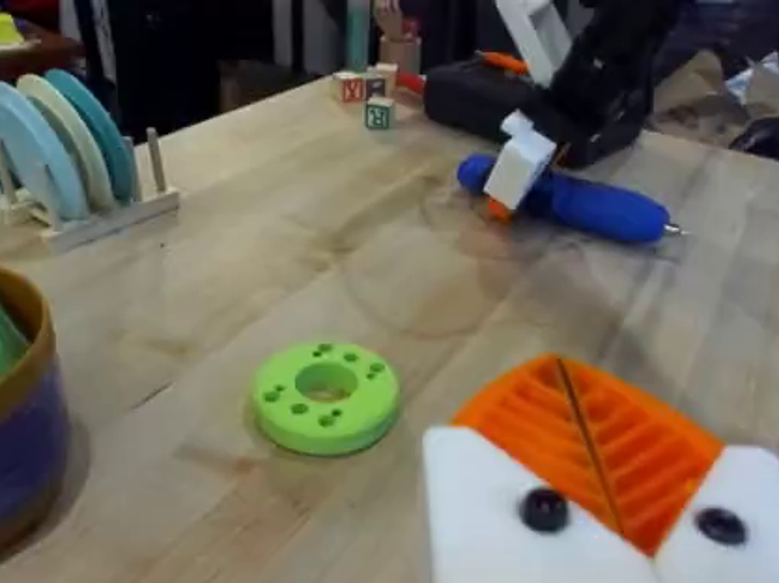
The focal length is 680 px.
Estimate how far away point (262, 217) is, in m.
0.622
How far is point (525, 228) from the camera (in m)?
0.643
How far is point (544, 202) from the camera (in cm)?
64.2
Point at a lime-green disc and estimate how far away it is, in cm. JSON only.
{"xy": [327, 385], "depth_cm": 42.5}
